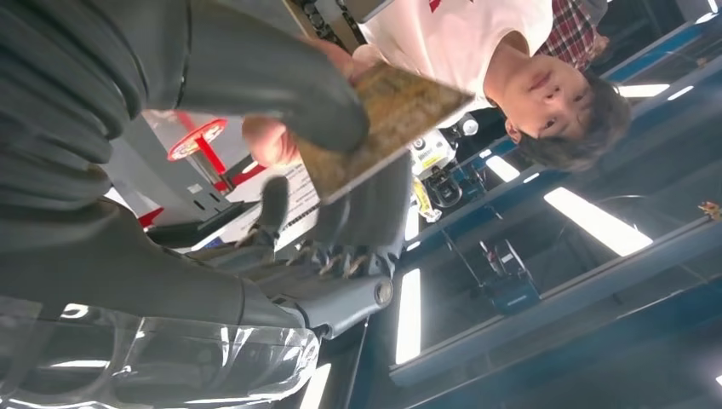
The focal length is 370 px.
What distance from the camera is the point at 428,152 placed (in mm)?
2064
